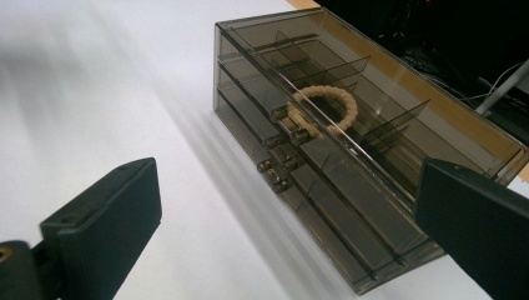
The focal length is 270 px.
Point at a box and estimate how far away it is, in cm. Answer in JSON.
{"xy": [342, 133], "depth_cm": 17.3}
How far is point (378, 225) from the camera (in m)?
0.166
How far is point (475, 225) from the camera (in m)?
0.071
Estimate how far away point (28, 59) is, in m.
0.323
